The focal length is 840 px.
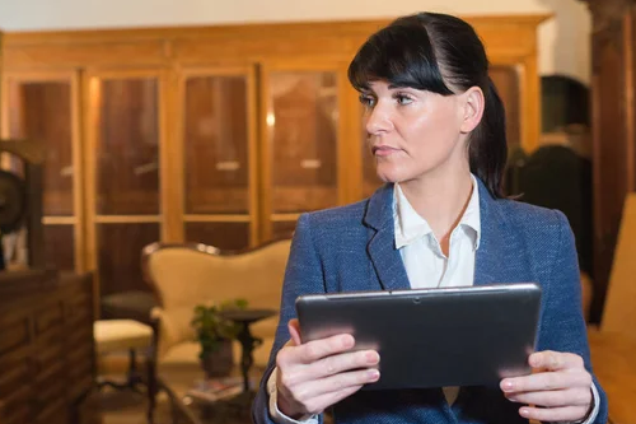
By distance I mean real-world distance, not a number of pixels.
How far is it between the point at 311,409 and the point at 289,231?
4.40m

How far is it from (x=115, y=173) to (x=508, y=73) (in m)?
2.61

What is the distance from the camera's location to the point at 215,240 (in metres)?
5.51

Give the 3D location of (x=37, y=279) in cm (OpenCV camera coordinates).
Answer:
(-121, 29, 361)

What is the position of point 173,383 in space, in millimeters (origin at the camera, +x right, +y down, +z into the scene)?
(-614, 731, 3575)

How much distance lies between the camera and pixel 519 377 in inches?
41.9

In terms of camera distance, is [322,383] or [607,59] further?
[607,59]

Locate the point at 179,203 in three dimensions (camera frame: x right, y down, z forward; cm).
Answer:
(-90, -6, 548)

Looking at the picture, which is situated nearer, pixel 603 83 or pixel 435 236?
pixel 435 236

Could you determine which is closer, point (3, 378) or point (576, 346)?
point (576, 346)

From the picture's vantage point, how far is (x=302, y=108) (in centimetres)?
541

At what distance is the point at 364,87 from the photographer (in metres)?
1.22

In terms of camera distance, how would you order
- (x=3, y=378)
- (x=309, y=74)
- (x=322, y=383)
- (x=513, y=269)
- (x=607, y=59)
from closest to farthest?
(x=322, y=383) < (x=513, y=269) < (x=3, y=378) < (x=607, y=59) < (x=309, y=74)

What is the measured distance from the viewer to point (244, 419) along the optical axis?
3.31m

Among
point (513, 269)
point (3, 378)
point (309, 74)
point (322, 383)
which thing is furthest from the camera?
point (309, 74)

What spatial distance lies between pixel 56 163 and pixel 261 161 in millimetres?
1367

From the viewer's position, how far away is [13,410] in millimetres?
3219

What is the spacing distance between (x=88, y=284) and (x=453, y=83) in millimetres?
3352

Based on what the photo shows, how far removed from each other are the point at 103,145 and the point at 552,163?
284 centimetres

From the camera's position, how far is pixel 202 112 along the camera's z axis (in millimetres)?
5487

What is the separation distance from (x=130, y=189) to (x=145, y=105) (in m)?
0.56

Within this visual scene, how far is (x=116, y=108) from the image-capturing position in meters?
5.50

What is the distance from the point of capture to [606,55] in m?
4.44
